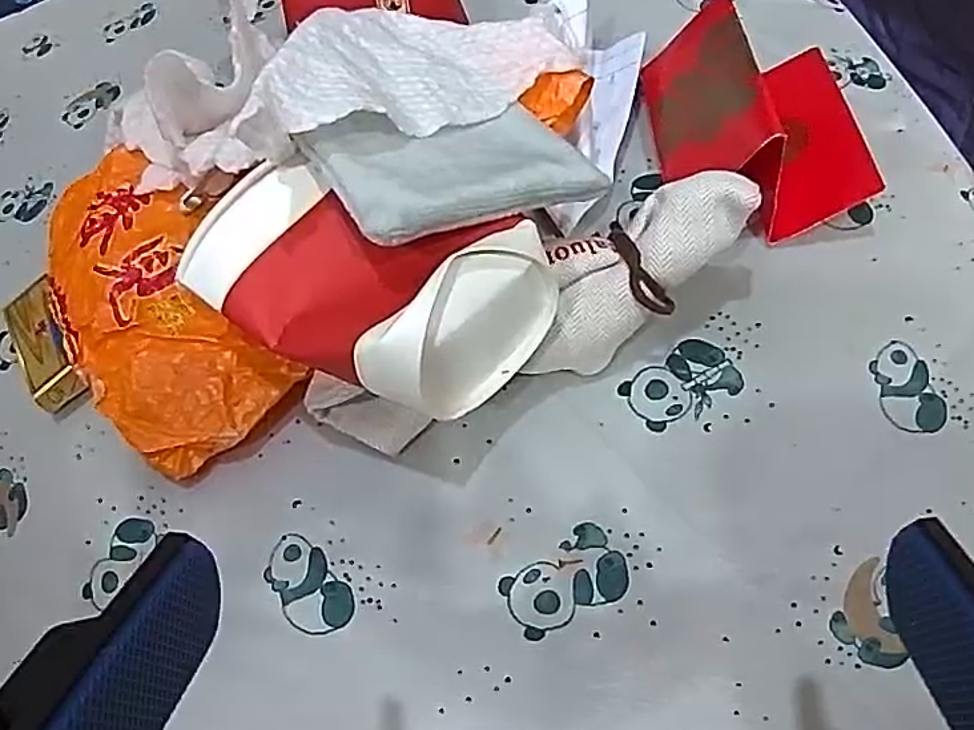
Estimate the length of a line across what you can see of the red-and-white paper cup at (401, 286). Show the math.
Physical span: about 10.1 cm
Edges: (211, 211), (540, 342)
Span in pixels = sqrt((540 - 211)^2 + (342 - 211)^2) = 354 px
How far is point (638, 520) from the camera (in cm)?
22.5
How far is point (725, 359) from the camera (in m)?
0.252
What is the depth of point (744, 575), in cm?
21.1
